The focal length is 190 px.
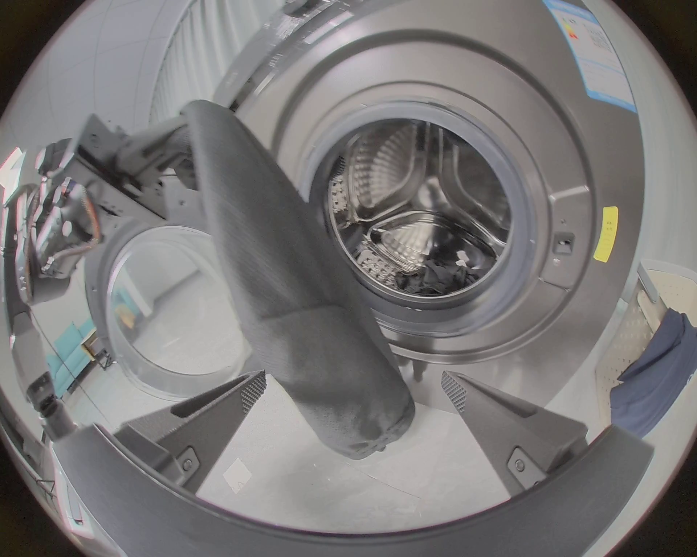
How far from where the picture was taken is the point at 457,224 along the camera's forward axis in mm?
429

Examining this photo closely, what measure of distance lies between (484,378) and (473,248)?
1.131 ft

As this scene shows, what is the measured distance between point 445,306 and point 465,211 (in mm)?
260

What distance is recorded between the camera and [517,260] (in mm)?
155

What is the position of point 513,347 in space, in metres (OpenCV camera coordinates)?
(0.227, 0.097, 0.201)

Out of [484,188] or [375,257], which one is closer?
[484,188]

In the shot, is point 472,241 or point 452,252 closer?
point 472,241

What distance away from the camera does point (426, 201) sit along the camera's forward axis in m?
0.439

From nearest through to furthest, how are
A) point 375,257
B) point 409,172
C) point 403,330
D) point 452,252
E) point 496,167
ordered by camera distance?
point 496,167 → point 403,330 → point 409,172 → point 452,252 → point 375,257

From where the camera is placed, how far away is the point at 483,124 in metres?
0.112

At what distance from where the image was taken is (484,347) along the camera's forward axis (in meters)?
0.238

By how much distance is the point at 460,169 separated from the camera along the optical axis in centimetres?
35.3

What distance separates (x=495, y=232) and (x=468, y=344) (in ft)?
1.012

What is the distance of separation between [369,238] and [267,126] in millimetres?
442

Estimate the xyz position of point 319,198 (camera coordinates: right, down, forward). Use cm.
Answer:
(-4.9, -12.9, 29.0)

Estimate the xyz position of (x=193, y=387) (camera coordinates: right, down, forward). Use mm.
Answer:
(-314, 220, 277)

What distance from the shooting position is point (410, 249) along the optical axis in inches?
22.75

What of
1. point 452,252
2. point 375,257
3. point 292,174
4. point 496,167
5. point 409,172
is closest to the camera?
point 496,167

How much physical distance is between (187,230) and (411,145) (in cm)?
49.0

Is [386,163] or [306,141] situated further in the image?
[386,163]

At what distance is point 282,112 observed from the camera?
194 millimetres

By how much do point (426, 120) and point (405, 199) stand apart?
34.5 centimetres

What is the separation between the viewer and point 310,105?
181 millimetres
